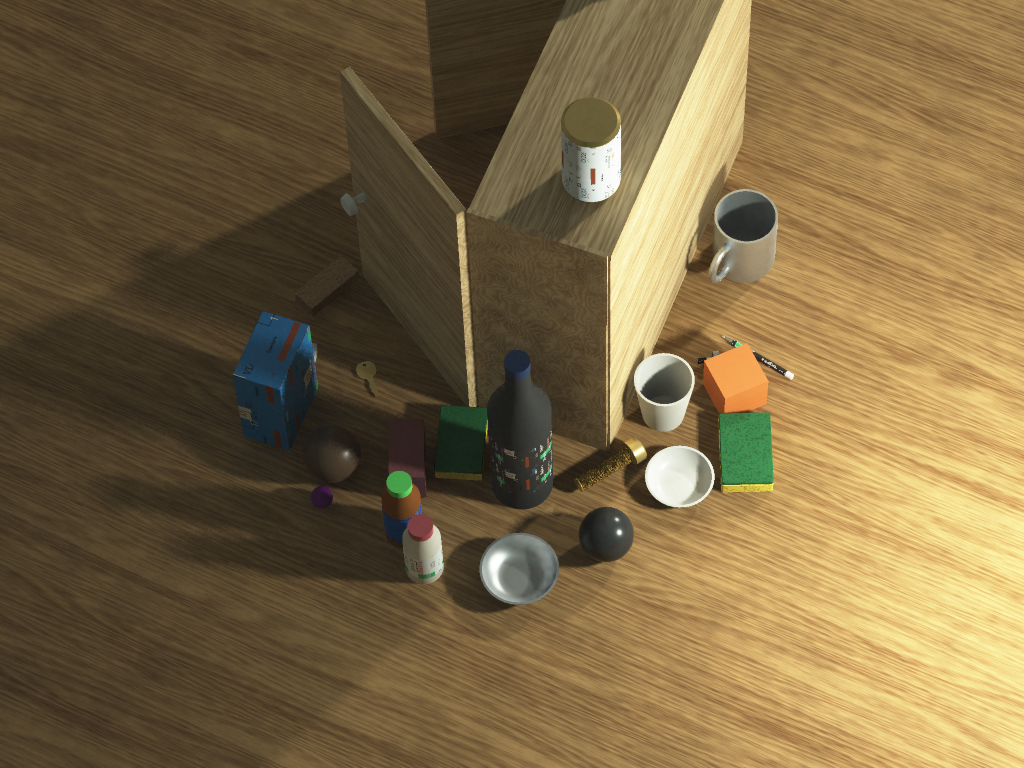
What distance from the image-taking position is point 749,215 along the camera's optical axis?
4.463 metres

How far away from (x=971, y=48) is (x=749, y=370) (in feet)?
1.966

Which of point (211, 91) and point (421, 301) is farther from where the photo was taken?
point (211, 91)

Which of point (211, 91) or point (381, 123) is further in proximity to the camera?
point (211, 91)

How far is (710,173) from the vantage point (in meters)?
4.404

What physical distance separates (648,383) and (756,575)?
277mm

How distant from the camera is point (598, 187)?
395.0 cm

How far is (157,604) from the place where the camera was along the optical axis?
4261 mm

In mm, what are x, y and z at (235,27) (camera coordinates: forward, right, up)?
(4666, -364, 470)

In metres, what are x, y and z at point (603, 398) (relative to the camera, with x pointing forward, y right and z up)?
(4.233, 0.109, -0.017)

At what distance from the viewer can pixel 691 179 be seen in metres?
4.286

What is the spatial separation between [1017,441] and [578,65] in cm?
74.8

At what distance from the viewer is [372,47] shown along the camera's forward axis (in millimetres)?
4646

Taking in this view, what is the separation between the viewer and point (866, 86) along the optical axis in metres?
4.599

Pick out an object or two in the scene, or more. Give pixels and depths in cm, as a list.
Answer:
- cube (735, 381): 432.5 cm
- ball (606, 534): 422.3 cm

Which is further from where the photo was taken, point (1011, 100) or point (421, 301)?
point (1011, 100)

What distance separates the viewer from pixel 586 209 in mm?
3976

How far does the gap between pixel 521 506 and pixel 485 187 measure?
486 mm
